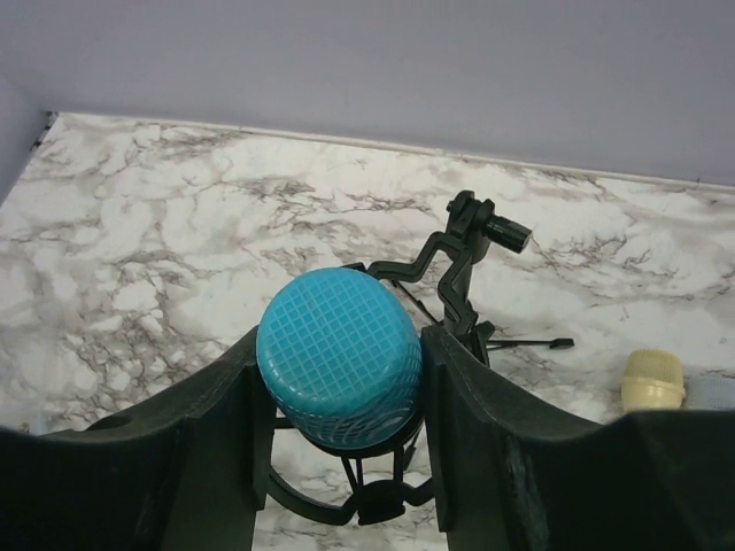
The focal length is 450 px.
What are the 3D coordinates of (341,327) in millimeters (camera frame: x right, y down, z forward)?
(-7, 11, 104)

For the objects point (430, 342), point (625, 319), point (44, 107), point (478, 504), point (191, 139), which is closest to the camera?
point (478, 504)

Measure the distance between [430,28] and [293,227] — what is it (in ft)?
0.842

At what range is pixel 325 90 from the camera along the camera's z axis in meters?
0.518

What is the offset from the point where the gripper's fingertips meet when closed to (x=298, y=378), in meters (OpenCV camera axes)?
(-0.010, 0.003, -0.048)

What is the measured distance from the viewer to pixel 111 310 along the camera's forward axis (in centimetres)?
52.6

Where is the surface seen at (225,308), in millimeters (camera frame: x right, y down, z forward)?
(-163, 34, 507)

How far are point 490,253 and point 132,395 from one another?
416 millimetres

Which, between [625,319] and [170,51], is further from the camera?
[170,51]

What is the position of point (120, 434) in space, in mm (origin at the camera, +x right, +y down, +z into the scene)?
(-36, 23, 64)

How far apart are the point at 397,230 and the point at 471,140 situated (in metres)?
0.141

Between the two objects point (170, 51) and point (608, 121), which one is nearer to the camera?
point (608, 121)

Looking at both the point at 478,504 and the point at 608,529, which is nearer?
the point at 608,529

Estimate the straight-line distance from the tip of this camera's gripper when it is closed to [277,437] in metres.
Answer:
0.337

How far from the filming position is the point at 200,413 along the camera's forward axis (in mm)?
78

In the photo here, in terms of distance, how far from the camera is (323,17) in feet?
1.399

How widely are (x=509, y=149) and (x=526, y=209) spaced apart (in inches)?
3.12

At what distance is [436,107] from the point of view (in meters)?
0.500

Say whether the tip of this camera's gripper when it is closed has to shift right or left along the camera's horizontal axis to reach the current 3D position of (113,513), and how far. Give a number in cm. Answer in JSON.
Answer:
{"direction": "left", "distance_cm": 2.5}

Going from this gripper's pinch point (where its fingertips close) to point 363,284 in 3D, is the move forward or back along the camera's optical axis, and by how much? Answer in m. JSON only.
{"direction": "back", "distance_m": 0.040}

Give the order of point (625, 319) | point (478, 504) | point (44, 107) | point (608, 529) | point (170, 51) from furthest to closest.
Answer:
1. point (44, 107)
2. point (170, 51)
3. point (625, 319)
4. point (478, 504)
5. point (608, 529)

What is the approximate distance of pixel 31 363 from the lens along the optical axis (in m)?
0.514

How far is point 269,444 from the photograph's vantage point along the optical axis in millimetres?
120

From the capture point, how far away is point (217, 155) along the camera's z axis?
23.46 inches

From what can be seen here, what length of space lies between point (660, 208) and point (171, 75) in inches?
23.32

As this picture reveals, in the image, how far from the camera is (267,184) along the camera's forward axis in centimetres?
56.6

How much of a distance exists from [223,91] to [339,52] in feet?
0.600
